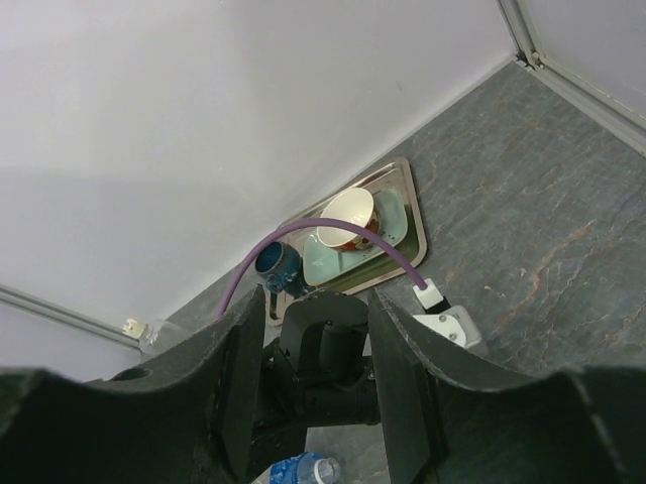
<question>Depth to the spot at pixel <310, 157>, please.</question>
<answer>82.3cm</answer>
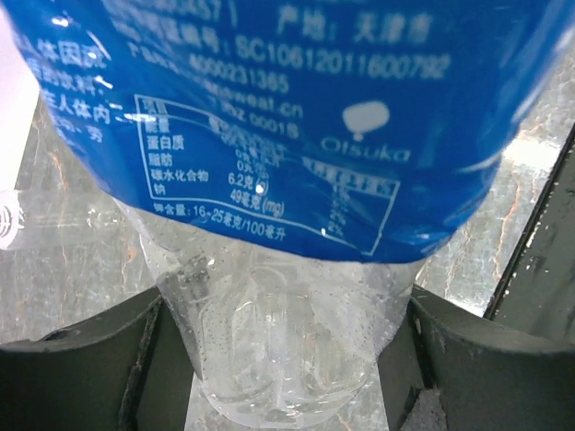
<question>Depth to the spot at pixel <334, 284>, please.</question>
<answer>8.2cm</answer>
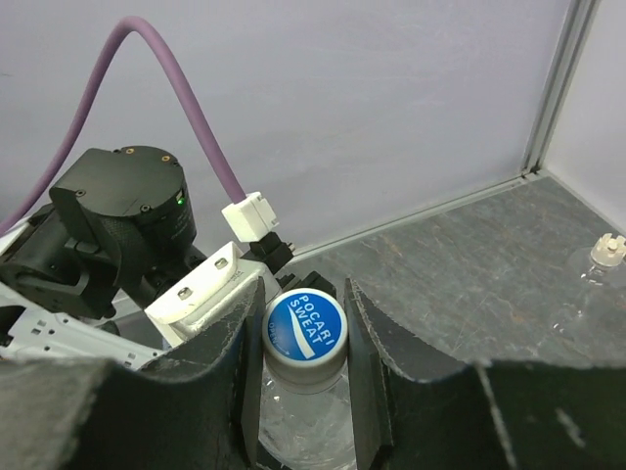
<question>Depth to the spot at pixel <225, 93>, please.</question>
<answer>57.0cm</answer>
